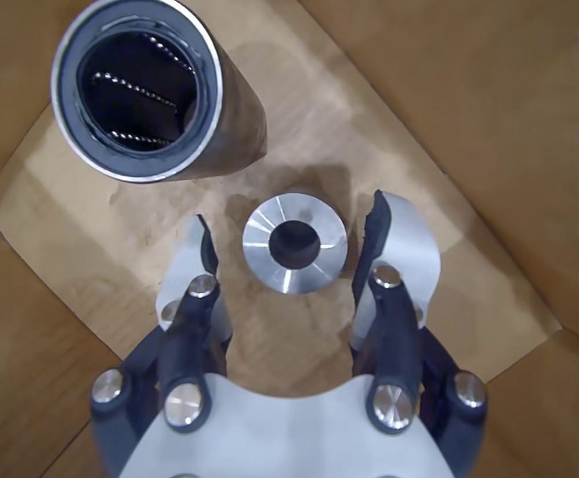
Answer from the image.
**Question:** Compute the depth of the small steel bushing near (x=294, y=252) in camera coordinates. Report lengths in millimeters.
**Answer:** 106

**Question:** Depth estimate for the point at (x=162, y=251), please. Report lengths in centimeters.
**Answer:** 15.8

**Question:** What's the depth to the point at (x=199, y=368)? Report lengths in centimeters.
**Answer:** 6.9

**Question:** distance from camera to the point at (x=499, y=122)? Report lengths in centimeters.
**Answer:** 7.1

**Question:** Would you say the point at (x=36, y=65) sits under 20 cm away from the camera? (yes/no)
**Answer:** yes

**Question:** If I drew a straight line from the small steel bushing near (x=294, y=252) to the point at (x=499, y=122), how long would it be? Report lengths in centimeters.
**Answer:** 7.8

